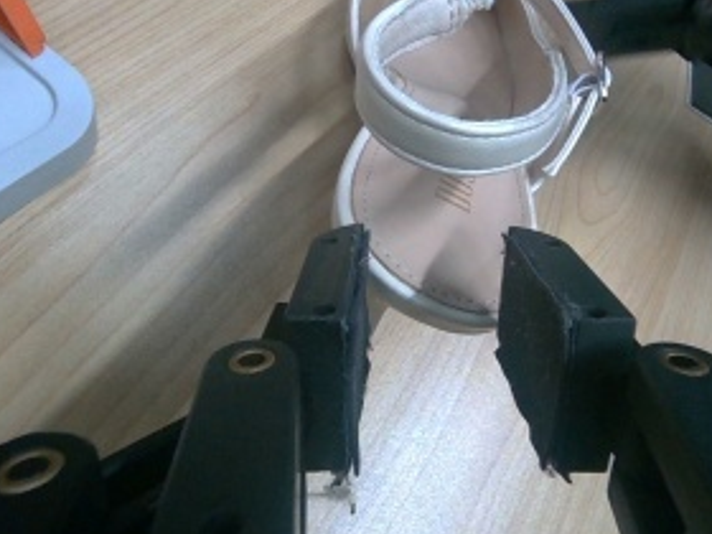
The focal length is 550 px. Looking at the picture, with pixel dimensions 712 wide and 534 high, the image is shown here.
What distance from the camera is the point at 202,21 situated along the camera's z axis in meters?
0.205

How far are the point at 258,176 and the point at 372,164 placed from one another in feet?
0.217

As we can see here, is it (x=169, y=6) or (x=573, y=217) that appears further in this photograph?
(x=573, y=217)

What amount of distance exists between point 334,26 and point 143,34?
0.075 meters

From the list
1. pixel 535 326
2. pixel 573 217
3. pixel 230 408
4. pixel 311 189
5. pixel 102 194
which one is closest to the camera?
pixel 230 408

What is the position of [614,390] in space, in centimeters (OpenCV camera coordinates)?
(3.6, 1.7, 7.5)

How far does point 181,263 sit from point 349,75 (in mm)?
104

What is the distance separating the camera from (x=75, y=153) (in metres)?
0.160

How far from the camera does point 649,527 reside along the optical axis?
0.219 feet

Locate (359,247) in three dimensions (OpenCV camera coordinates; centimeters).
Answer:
(0.1, -0.3, 9.8)

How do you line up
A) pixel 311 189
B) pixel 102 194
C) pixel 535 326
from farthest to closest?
pixel 311 189 → pixel 102 194 → pixel 535 326

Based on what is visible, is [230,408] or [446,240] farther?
[446,240]

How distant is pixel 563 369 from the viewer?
0.245 ft

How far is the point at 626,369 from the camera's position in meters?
0.073

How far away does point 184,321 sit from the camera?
157 millimetres

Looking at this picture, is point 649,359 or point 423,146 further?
point 423,146

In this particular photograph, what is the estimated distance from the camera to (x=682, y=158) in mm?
270

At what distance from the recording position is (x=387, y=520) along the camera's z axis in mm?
153

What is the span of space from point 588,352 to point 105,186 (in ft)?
0.477

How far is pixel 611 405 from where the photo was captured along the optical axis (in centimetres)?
7.6

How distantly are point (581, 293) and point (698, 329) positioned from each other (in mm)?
182

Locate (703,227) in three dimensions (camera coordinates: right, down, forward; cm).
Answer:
(16.4, -1.9, 25.1)

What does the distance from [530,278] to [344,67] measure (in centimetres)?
15.9
